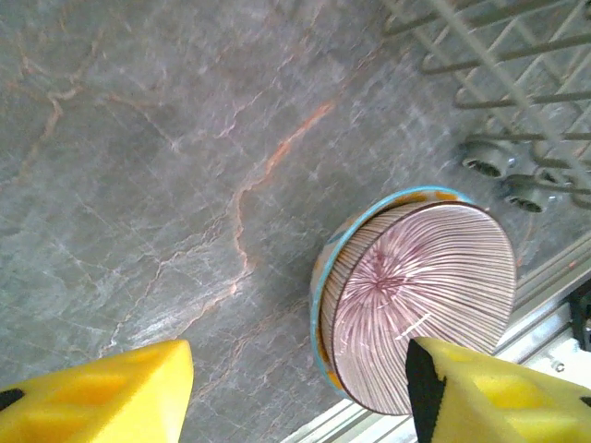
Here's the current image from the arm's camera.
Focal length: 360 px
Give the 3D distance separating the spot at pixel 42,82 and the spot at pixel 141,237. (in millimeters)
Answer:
Around 81 millimeters.
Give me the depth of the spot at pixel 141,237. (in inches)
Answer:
7.3 inches from the camera.
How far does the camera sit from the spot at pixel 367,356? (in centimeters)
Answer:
Its depth is about 20.7 centimeters.
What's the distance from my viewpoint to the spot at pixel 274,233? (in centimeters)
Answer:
About 21.1 centimeters from the camera.
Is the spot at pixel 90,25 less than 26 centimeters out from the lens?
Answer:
Yes.
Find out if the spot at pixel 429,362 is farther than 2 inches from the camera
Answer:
Yes.
